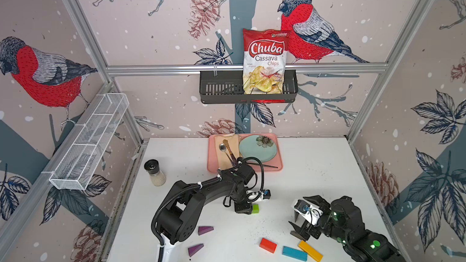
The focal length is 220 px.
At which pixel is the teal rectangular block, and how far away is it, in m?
(299, 255), 0.835 m
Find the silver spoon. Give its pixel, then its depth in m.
(222, 146), 1.169 m
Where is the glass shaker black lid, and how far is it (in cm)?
(157, 177), 101.1 cm
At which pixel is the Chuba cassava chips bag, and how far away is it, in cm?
(264, 60), 85.3 cm
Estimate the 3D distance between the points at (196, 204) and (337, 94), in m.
0.906
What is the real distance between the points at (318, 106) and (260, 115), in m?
0.298
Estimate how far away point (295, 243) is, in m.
0.867
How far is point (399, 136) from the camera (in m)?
0.918
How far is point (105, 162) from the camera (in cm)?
97.0
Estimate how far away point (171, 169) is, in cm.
110.9
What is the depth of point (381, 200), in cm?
102.7
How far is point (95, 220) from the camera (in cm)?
89.6
